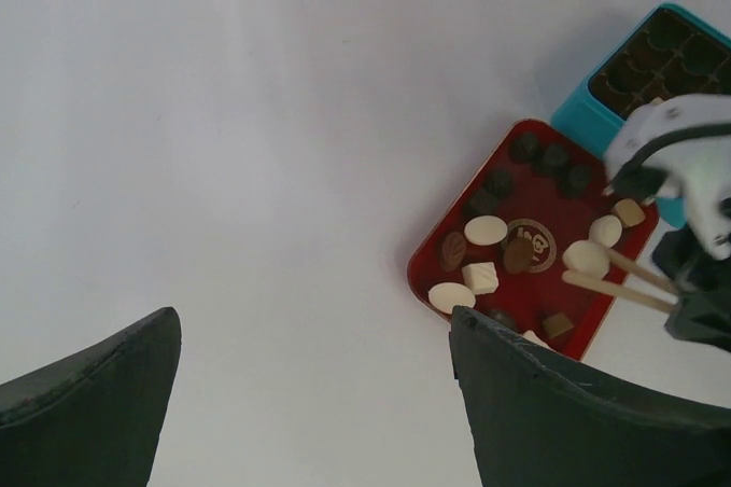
Does the end effector have to travel left to line up with the red tray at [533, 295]? (Y/N) -> N
how far in front of the tool tip is the red tray, along the approach
(in mm) -> 164
